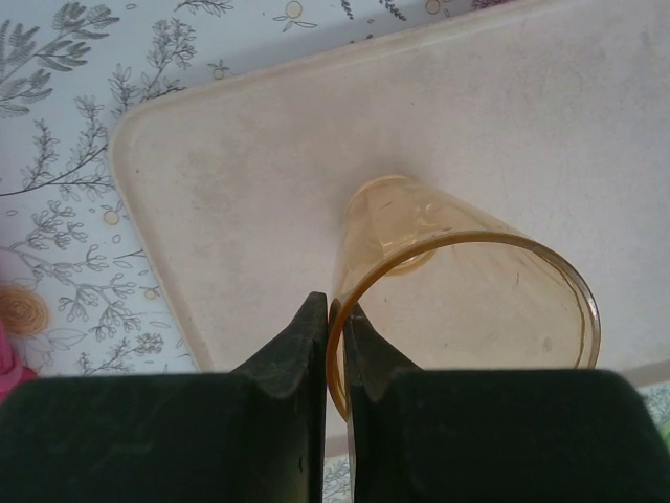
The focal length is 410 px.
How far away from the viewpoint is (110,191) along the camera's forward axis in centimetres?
24.4

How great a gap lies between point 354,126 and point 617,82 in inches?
5.94

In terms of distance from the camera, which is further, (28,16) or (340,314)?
(28,16)

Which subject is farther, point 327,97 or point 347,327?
point 327,97

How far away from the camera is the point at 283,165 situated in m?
0.239

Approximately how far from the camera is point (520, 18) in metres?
0.216

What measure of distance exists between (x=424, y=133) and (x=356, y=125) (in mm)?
40

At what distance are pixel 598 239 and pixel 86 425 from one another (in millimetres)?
302

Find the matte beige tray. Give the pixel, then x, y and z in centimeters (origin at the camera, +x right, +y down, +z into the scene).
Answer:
(209, 189), at (-7.2, -3.7, 24.2)

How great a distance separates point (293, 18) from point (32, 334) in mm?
264

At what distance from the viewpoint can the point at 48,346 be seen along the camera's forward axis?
28.0cm

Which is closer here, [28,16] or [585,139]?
[28,16]

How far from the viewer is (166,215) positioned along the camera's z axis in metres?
0.247

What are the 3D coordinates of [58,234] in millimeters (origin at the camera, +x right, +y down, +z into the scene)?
(-169, -11, 252)

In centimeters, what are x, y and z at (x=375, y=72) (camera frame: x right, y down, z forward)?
(2.4, -9.8, 22.3)

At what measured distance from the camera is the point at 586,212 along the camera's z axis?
25.7 centimetres

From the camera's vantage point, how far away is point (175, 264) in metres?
0.259

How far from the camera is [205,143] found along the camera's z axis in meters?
0.233

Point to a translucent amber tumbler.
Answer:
(450, 283)
